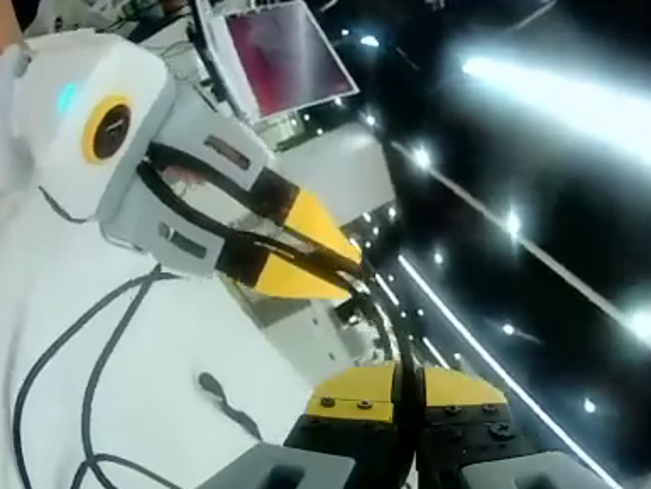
Compared with the surface at (396, 41), is the surface at (268, 263) closer to the camera? Reply YES or NO.
Answer: YES
What's the distance to the surface at (159, 88) from the camera position? Answer in inches.
Answer: 5.3 inches
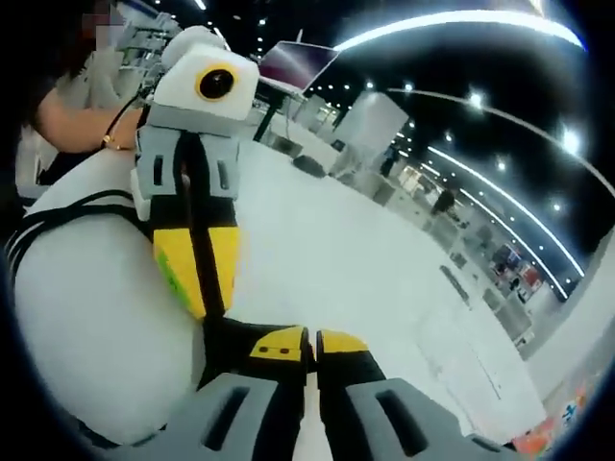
Compared with the surface at (309, 62), is the surface at (346, 227) closer to the camera? Reply YES or NO.
Answer: YES
What's the distance to the surface at (464, 127) from the camera position? Answer in inches.
Answer: 115.3 inches
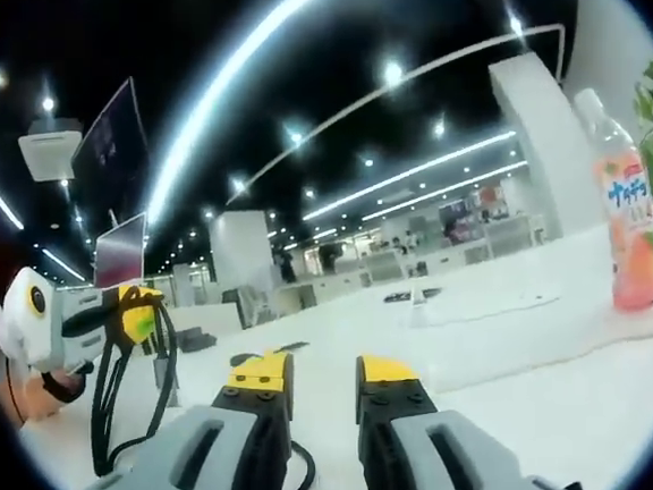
Compared with the surface at (287, 343), is the surface at (408, 398) closer to the camera? Reply YES or NO.
Answer: YES
What's the distance to the surface at (336, 68) from the camera position? Answer in inches.
Answer: 85.3 inches
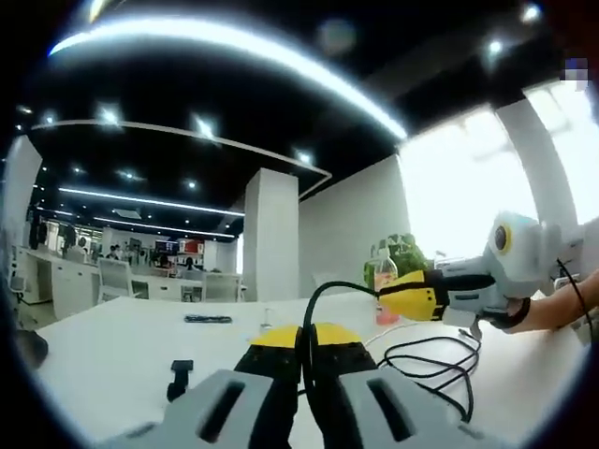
Compared with the surface at (256, 321), is the surface at (185, 107) closer to the camera? Reply YES or NO.
Answer: NO
What's the distance to the surface at (411, 171) from the camera position? Answer in inches.
Answer: 96.6 inches
